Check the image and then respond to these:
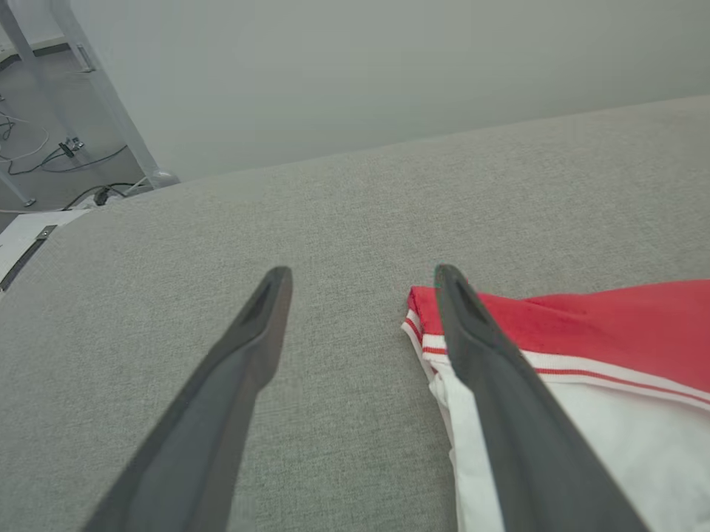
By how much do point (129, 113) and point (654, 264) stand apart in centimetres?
70.3

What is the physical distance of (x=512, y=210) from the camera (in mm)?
297

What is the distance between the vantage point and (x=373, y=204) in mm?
323

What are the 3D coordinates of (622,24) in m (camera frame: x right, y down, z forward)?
(0.416, -0.376, 0.530)

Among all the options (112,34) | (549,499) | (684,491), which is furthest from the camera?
(112,34)

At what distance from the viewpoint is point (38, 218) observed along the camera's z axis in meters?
0.742

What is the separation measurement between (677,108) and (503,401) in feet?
1.756

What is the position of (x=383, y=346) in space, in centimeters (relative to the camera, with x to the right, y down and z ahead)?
(1.9, 5.1, 22.9)

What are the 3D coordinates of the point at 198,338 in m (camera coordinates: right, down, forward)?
(-0.108, 0.050, 0.250)

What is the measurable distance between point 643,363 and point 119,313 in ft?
1.135

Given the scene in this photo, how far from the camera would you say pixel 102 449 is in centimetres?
20.9

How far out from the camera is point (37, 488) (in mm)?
200

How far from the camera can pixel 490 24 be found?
515 mm

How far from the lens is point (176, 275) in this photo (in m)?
0.295

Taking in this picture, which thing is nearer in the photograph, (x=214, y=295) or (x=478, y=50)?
(x=214, y=295)

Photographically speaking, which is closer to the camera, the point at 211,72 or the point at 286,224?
the point at 286,224

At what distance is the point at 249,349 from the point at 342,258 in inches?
8.20

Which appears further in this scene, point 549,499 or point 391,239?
point 391,239

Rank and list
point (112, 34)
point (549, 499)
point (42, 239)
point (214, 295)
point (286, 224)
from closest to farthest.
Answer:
point (549, 499), point (214, 295), point (286, 224), point (112, 34), point (42, 239)

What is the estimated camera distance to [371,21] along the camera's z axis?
498 millimetres

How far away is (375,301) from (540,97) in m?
0.567

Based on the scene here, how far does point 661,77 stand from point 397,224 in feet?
2.154

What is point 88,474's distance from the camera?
0.201 meters
